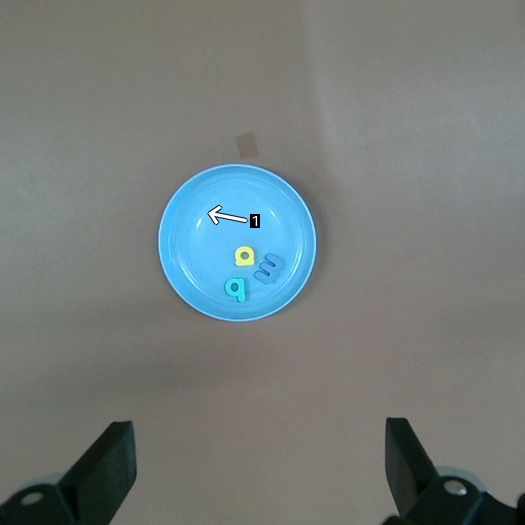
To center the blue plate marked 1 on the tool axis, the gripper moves 91mm left and 97mm up.
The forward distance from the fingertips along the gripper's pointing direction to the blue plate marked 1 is 390mm.
